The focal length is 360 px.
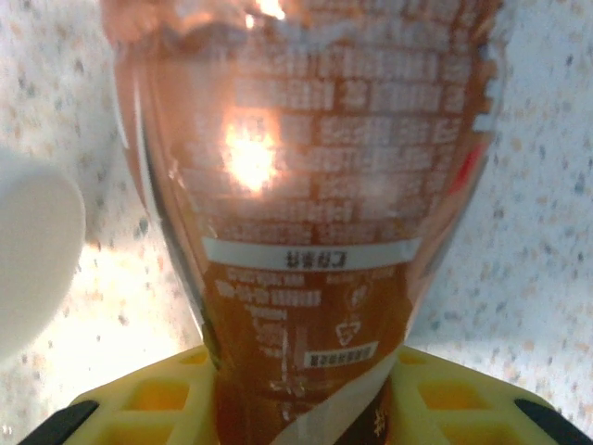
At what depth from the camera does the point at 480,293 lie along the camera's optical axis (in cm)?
9.9

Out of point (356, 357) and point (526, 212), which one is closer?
point (356, 357)

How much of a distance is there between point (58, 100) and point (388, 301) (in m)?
0.086

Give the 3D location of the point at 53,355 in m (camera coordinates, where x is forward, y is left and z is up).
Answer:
(0.096, 0.066, -0.035)

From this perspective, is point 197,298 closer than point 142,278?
Yes

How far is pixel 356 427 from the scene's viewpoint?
0.226 feet

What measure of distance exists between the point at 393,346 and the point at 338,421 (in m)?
0.017

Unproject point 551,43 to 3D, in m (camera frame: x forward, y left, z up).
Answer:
(0.086, -0.061, 0.044)

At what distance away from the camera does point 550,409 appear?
0.196 ft

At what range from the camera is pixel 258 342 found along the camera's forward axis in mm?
58

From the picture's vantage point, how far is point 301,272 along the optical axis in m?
0.052

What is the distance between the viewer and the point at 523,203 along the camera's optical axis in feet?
0.309

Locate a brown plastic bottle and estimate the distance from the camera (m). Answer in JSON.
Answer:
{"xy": [306, 185], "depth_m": 0.048}

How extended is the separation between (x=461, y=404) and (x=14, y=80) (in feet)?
0.392

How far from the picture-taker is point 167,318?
9.6 cm

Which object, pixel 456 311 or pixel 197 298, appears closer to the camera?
pixel 197 298

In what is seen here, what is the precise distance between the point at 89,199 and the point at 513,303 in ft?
0.378

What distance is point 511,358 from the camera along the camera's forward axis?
0.338 ft
